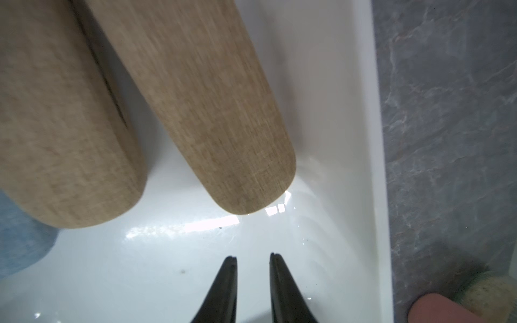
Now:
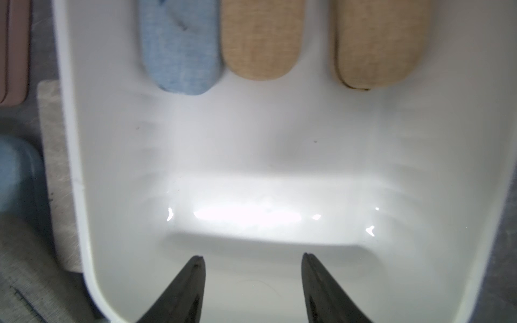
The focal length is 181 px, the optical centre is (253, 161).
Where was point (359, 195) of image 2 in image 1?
[250, 298]
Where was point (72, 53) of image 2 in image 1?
out of view
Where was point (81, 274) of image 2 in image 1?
out of view
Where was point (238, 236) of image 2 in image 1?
out of view
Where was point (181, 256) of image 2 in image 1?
out of view
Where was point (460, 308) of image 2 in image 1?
out of view
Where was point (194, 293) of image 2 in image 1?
on the gripper
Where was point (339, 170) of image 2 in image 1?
hidden
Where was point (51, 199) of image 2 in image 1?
out of view
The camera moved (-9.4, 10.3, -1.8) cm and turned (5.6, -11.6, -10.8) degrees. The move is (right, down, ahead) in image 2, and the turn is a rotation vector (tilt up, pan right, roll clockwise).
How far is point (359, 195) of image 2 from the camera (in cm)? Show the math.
Match in image 1: (250, 298)
Lens distortion: small, but non-square pixels can throw off triangulation
Depth: about 17.0 cm
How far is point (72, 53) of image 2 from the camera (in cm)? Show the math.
Match in image 1: out of view, so can't triangulate
Depth: about 10.7 cm
